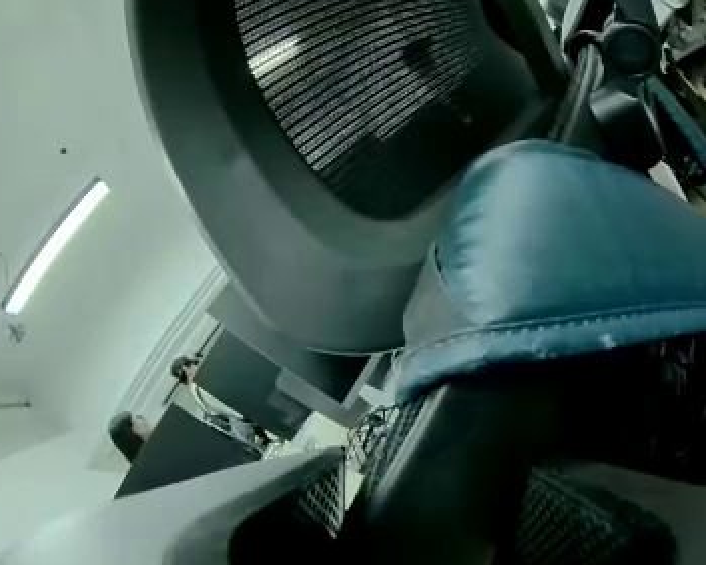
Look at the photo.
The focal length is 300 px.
I'd like the distance from the camera to the surface at 247,385.

88.1 cm

What is the range offset of the surface at 157,209 behind the surface at 221,355?

180.8 cm

Tell me the distance from the viewpoint to the surface at 151,265.

264.9 cm

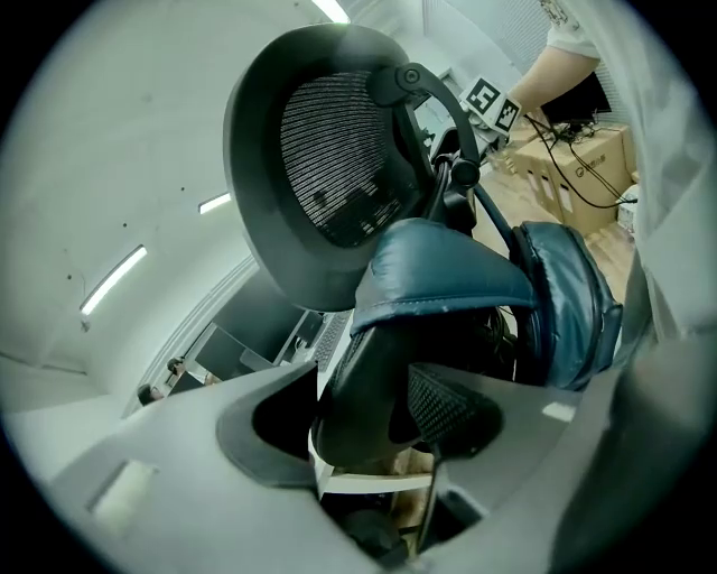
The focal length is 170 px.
I'd like the distance from the camera to the surface at 219,286.

248.1 cm

What is the range offset of the surface at 220,290 behind the surface at 512,243?

224.4 cm

Tell me the distance from the viewpoint to the surface at 219,253.

255.8 cm

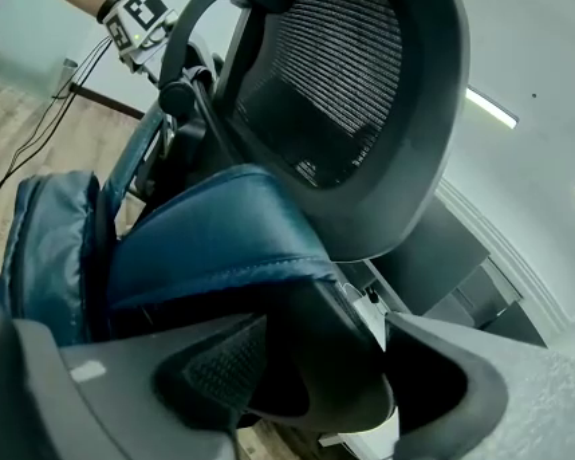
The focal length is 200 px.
I'd like the distance from the camera to the surface at 251,248.

10.2 cm

What is the range offset of the surface at 460,145 behind the surface at 456,310?

145.5 cm

Tell me the distance from the viewpoint to the surface at 480,231.

202.3 cm

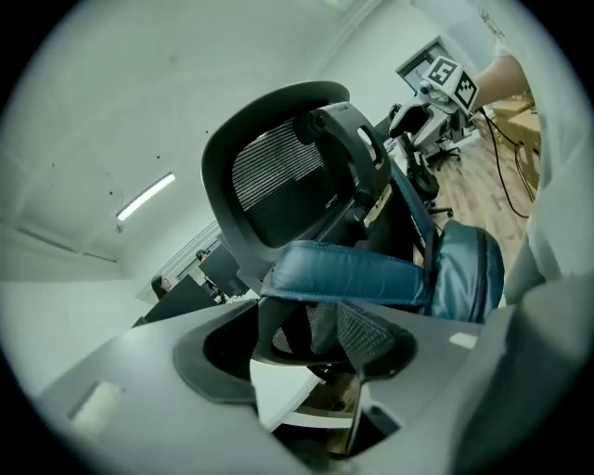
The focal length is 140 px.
I'd like the distance from the camera to the surface at 196,218.

246.7 cm

What is the range offset of the surface at 188,217 behind the surface at 322,188?

218.9 cm

Tell me the distance from the viewpoint to the surface at 196,146.

202.4 cm

